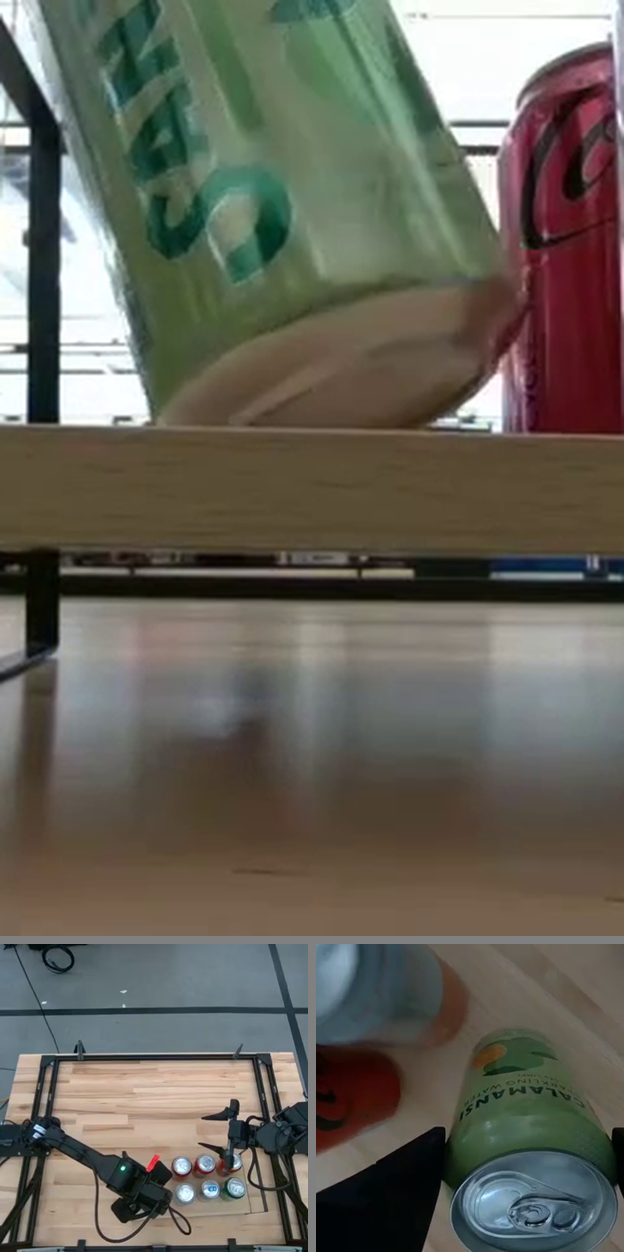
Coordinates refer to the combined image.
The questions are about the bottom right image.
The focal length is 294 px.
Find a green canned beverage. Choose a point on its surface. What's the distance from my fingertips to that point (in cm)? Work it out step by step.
Where the fingertips would meet: at (530, 1143), depth ≈ 11.0 cm
Green canned beverage: at (524, 1107), depth ≈ 9.7 cm
Forward = object depth - fingertip depth = 9.7 - 11.0 = -1.3 cm
Right of the fingertips ≈ -0.3 cm
Down from the fingertips ≈ -1.4 cm
Distance = √(forward² + right² + down²) = √((-1.3)² + (-0.3)² + (-1.4)²) = 1.9 cm
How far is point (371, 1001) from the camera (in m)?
0.110
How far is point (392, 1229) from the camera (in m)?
0.065
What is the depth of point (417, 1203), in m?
0.079
